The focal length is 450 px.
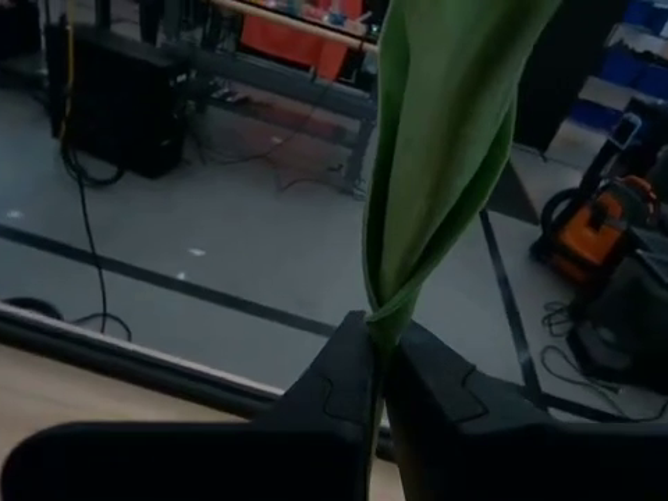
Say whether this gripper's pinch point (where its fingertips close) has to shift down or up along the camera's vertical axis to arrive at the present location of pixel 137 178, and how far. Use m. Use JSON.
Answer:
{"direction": "up", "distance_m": 0.367}

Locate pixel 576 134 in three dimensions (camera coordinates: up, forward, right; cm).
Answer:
(119.7, 461.6, 250.0)

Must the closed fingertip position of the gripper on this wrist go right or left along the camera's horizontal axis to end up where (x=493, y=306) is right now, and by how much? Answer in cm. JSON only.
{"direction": "right", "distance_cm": 75.0}

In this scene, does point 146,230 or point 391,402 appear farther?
point 146,230

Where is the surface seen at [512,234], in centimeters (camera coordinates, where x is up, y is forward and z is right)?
(10.1, 285.4, 113.3)

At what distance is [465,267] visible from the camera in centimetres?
236.9

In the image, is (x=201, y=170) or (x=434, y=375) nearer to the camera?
(x=434, y=375)

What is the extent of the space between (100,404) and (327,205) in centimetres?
216.7

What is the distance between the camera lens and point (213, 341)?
5.018ft

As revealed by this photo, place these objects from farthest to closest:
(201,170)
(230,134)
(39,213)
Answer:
1. (230,134)
2. (201,170)
3. (39,213)

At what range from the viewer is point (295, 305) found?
5.833 ft

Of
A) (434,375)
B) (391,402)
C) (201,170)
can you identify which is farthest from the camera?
(201,170)

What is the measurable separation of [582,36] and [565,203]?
83.47 inches

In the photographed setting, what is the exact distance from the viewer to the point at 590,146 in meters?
4.51

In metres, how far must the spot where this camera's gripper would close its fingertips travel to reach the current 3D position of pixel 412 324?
0.02

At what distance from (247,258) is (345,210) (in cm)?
76.2

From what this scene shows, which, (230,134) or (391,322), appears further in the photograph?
(230,134)

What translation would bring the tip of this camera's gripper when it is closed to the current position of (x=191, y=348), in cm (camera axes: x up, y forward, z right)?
(-30.4, 137.5, -48.0)

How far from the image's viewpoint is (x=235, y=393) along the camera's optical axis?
39.4 cm

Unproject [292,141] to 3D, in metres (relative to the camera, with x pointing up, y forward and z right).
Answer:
(0.740, 3.068, -0.278)

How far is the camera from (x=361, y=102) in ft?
8.37

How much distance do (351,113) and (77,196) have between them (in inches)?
58.03

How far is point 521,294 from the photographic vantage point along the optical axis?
2.31m

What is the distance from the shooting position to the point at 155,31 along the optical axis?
2.42 metres

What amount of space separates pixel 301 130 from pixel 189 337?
181.1 centimetres

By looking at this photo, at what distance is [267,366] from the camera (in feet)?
4.96

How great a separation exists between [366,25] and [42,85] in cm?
188.5
